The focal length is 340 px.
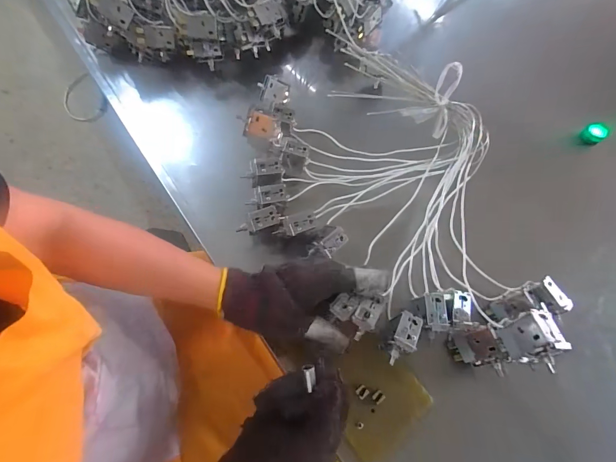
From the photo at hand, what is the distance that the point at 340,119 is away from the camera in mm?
646

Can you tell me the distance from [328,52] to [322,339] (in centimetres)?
54.3

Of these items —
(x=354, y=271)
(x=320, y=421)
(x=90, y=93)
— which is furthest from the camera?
(x=90, y=93)

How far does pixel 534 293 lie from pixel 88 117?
186.7 cm

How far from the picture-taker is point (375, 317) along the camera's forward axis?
1.172 ft

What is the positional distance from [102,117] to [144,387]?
163.1 cm

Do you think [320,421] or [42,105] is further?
[42,105]

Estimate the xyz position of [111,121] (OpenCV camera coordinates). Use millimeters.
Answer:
(-939, -521, 1586)

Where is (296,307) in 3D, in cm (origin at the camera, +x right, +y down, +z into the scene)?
(-1.1, 7.4, 33.3)

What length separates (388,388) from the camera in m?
0.378

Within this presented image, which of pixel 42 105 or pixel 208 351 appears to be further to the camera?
pixel 42 105

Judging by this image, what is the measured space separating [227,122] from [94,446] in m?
0.490

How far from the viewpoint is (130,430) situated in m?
0.330

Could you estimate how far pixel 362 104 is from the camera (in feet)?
2.041

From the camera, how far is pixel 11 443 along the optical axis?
0.583 feet

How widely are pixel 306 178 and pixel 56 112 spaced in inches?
67.34

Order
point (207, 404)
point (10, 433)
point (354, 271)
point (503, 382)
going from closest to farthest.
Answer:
point (10, 433), point (354, 271), point (503, 382), point (207, 404)

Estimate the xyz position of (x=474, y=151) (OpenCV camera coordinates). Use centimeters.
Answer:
(22.4, -10.7, 46.8)

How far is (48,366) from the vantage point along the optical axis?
20.0 centimetres

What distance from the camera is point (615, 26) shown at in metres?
1.769

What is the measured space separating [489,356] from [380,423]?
13.5cm

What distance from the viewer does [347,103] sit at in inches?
24.61

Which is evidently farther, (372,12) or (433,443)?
(372,12)
